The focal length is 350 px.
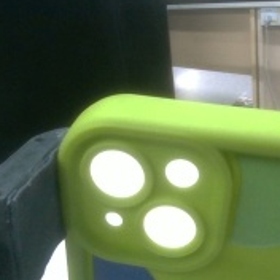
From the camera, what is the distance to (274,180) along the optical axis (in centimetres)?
7.7

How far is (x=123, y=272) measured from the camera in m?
0.092

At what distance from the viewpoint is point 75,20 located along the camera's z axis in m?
1.433

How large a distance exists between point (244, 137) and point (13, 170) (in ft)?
0.167

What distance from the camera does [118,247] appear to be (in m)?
0.090

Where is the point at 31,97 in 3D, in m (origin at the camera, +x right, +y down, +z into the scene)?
(-0.402, -0.159, 1.332)

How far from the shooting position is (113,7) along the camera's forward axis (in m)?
1.466

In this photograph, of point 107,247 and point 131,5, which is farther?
point 131,5

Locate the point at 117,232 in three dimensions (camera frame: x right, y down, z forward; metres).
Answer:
(-0.005, 0.023, 0.089)

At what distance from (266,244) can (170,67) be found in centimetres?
145.6

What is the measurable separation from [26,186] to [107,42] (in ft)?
5.055

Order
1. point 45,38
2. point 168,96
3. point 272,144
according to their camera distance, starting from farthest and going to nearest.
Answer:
point 168,96 > point 45,38 > point 272,144

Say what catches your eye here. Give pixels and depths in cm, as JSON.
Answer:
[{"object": "phone case", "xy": [237, 210], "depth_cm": 8.1}]

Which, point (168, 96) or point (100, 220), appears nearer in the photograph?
point (100, 220)

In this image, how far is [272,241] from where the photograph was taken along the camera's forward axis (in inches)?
3.20

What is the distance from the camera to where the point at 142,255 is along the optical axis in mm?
89

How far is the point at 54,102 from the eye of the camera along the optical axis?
55.71 inches
